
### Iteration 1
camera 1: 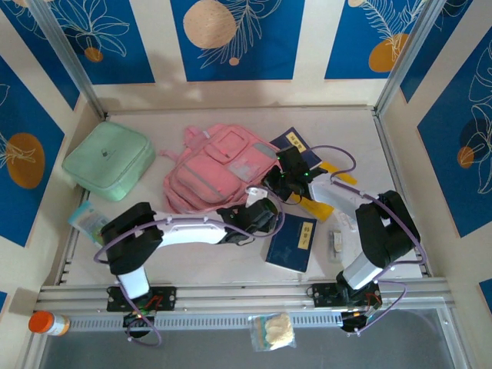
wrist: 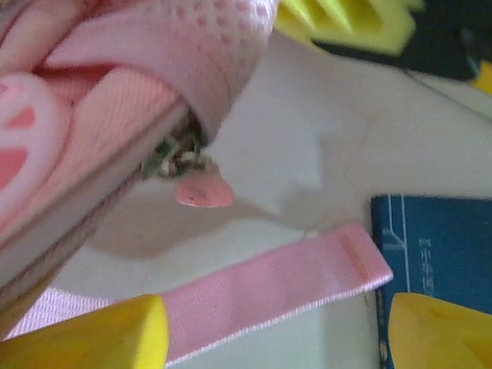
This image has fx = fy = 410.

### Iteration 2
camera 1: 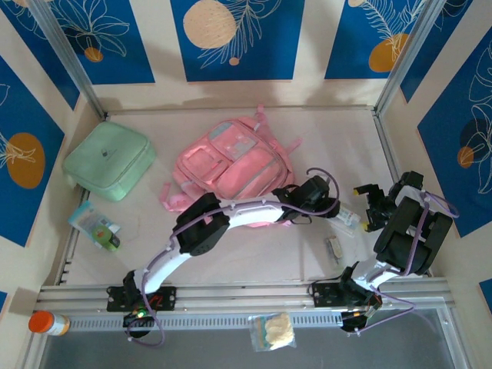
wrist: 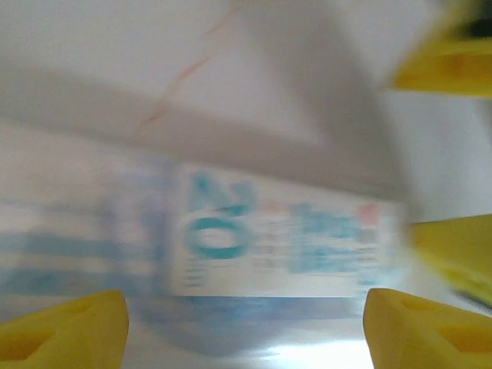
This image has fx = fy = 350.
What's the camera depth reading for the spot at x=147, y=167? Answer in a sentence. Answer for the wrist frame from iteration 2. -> From the lens, the spot at x=147, y=167 is about 12.9 centimetres away.
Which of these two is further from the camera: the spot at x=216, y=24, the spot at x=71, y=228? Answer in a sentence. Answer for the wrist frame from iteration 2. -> From the camera's viewpoint, the farther of the spot at x=216, y=24 and the spot at x=71, y=228 is the spot at x=216, y=24.
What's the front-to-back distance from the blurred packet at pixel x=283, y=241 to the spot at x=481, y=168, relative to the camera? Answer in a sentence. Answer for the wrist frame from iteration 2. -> Taking the blurred packet at pixel x=283, y=241 as the reference, the spot at x=481, y=168 is farther away by 10.2 centimetres.
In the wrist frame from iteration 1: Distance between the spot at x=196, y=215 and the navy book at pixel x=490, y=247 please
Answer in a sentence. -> As the crow flies, the spot at x=196, y=215 to the navy book at pixel x=490, y=247 is 11.8 centimetres.
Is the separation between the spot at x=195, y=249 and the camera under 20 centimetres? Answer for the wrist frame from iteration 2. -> Yep
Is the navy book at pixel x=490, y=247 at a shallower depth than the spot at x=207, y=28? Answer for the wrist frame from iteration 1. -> Nope
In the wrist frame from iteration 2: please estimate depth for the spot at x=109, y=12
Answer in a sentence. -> The camera is separated from the spot at x=109, y=12 by 13.1 centimetres.
